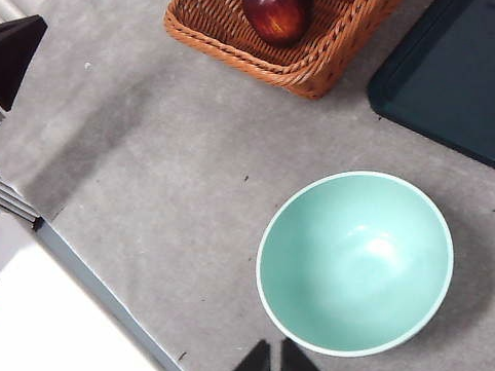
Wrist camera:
Operator: Answer right or left: where is the teal bowl at pixel <354, 263> relative to the dark red fruit at pixel <275, 16> in the photo?
Robot: Right
Operator: Is the teal bowl at pixel <354, 263> too big across to fit between gripper fingers set to 5 cm? Return a boolean.
Robot: True
Operator: Is the teal bowl at pixel <354, 263> down or up from the dark red fruit at pixel <275, 16> as it appears in the image?
Robot: Down
